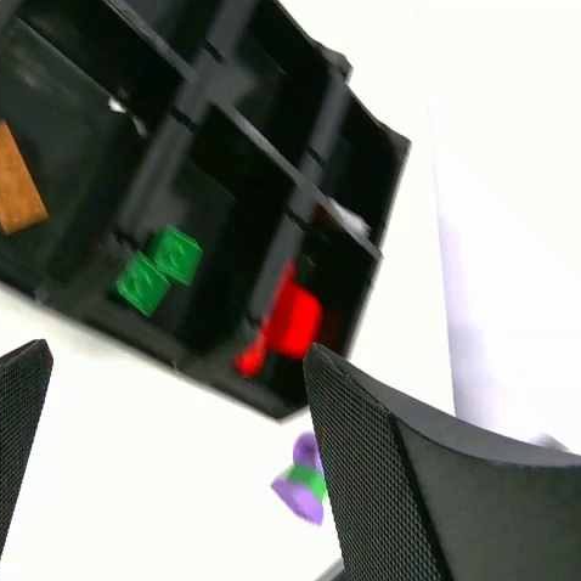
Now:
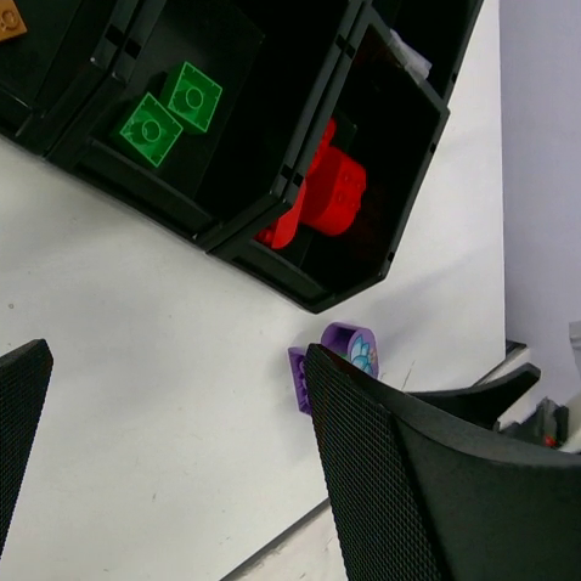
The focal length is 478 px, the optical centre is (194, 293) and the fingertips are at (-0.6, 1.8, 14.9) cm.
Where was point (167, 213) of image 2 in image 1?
[156, 349]
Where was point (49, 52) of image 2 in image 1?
[63, 227]
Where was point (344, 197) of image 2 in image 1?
[301, 325]
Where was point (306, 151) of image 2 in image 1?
[268, 293]
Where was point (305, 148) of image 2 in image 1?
[267, 291]
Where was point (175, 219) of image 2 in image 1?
[164, 354]
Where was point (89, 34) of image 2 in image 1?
[98, 225]
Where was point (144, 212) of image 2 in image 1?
[138, 349]
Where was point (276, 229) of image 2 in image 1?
[246, 355]
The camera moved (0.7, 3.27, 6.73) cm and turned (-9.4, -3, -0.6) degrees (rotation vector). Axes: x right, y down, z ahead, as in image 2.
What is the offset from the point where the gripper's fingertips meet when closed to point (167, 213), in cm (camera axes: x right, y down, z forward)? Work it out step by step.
Same point in image 1: (156, 349)
Lens distortion: small
With the camera's turn undone = (156, 349) rotated by (9.4, 3, 0.6) degrees = (181, 270)
Disparity in y = 270 − 213 = 57 px
Pixels from centre = 270 − 293 = -23 px
Depth = (focal length × move down − pixels from centre × move ahead) / disparity = (478 × 3.27 − (-23) × 6.73) / 57 = (1563.06 − (-154.79)) / 57 = 1717.85 / 57 = 30.1 cm
Right of the camera = (x − centre x) × depth / focal length = (167 − 194) × 30.1 / 478 = -1.7 cm
Down from the camera = (y − centre y) × depth / focal length = (213 − 293) × 30.1 / 478 = -5.0 cm
Offset = (right, down, depth) − fingertips = (-1.7, -5.0, 30.1) − (-0.6, 1.8, 14.9) = (-1.1, -6.8, 15.2) cm
Between the fingers? no
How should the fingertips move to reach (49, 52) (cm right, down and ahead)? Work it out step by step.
Same point in image 1: (63, 227)
Lens distortion: small
With the camera's turn undone = (63, 227) rotated by (9.4, 3, 0.6) degrees = (86, 145)
Disparity in y = 145 − 52 = 93 px
Pixels from centre = 145 − 293 = -148 px
Depth = (focal length × move down − pixels from centre × move ahead) / disparity = (478 × 3.27 − (-148) × 6.73) / 93 = (1563.06 − (-996.04)) / 93 = 2559.1 / 93 = 27.5 cm
Right of the camera = (x − centre x) × depth / focal length = (49 − 194) × 27.5 / 478 = -8.3 cm
Down from the camera = (y − centre y) × depth / focal length = (52 − 293) × 27.5 / 478 = -13.9 cm
Offset = (right, down, depth) − fingertips = (-8.3, -13.9, 27.5) − (-0.6, 1.8, 14.9) = (-7.7, -15.7, 12.6) cm
Between the fingers? no
